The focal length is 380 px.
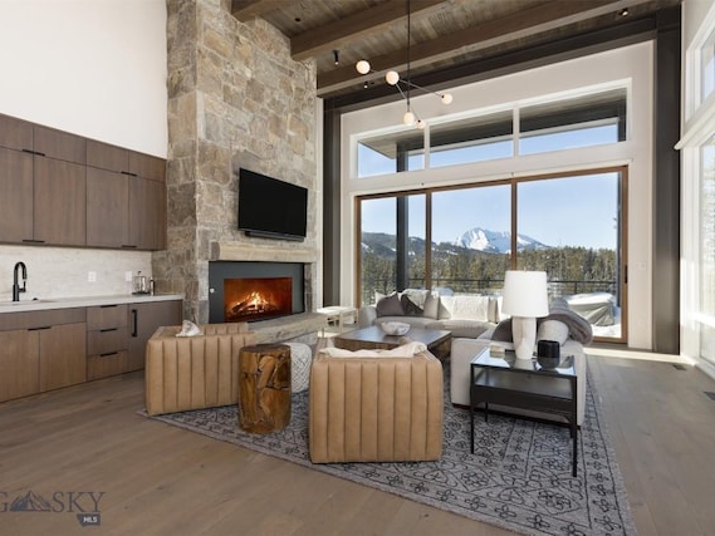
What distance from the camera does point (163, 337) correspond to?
9.69 feet

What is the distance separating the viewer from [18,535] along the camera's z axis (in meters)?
1.62

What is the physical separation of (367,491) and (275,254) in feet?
13.0

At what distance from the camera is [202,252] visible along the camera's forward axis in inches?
177

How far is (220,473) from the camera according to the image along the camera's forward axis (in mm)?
2101

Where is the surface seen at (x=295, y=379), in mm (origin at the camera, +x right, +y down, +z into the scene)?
(-554, 1005, 3427)

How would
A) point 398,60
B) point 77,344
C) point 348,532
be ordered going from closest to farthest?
point 348,532 → point 77,344 → point 398,60

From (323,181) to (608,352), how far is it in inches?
223

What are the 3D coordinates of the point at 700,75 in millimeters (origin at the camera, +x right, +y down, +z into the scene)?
(4016, -2252, 4507)

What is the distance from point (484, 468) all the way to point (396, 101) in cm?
660

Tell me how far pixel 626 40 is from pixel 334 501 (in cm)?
670

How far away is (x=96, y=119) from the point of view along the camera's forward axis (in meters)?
3.98

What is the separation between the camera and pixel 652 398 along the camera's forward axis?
335 centimetres

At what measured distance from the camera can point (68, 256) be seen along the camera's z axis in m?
3.97

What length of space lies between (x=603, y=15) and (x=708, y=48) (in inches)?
57.5

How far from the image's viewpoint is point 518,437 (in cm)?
257

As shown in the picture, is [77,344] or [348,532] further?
[77,344]

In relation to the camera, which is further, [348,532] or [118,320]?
[118,320]

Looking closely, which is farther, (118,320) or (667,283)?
(667,283)

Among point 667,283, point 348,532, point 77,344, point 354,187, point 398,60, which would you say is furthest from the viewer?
point 354,187

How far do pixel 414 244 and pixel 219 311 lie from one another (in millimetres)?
3843

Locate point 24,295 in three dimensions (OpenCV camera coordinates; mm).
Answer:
(-3167, 263, 3604)

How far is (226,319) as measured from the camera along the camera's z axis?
16.3ft
